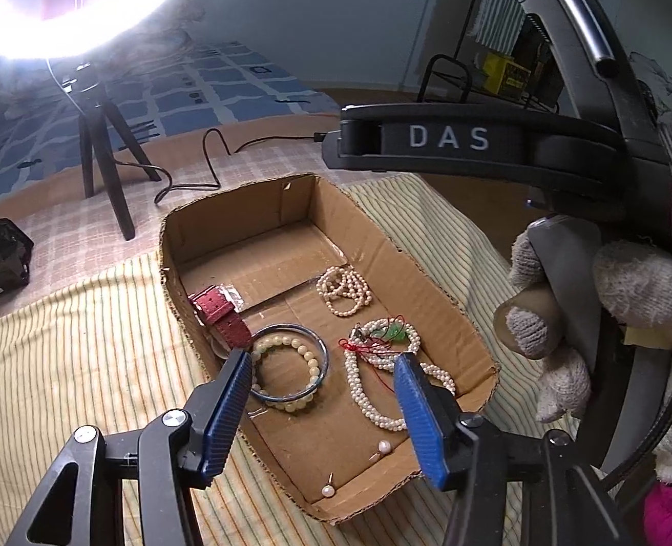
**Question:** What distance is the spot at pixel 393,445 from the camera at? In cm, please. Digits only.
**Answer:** 21.2

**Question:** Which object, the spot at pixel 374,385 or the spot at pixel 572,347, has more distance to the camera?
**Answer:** spot at pixel 374,385

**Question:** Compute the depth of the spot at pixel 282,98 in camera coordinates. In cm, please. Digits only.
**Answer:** 64.2

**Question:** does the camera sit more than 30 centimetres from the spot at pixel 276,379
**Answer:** No.

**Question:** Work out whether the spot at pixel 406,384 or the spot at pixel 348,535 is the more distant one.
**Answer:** spot at pixel 348,535

